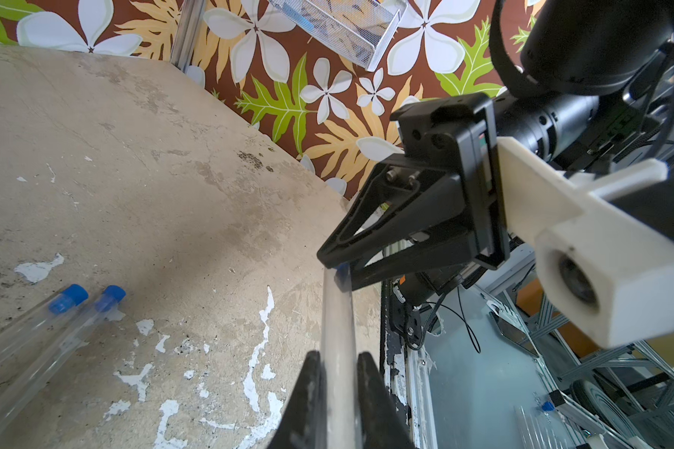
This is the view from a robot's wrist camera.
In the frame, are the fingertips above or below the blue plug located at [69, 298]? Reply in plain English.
In the frame, the fingertips are below the blue plug located at [69, 298].

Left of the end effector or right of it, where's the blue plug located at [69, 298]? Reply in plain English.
That's left.

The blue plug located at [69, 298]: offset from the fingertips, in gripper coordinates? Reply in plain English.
It's 224 mm left, 59 mm down and 100 mm forward in the gripper's frame.

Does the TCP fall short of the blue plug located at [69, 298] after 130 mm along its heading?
no

